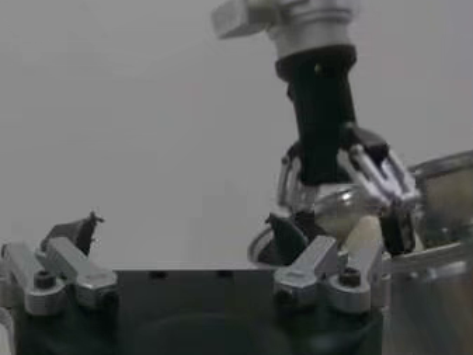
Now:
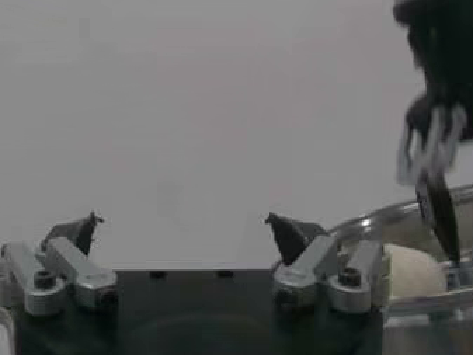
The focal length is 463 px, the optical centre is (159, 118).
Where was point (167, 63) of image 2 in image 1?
[149, 42]
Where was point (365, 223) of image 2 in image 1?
[346, 196]
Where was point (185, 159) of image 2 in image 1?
[168, 137]
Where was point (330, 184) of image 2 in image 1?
hidden
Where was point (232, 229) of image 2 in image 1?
[215, 207]
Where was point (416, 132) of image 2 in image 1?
moved
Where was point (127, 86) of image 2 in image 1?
[109, 64]
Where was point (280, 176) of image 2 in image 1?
[262, 153]
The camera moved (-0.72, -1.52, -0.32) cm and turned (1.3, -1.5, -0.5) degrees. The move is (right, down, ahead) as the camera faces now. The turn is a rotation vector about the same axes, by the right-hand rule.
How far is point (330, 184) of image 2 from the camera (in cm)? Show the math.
In image 1: hidden, so can't triangulate
Depth by eye ≈ 67.8 cm
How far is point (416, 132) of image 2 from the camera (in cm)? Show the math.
In image 1: it moved, so can't triangulate
Depth by eye ≈ 31.6 cm
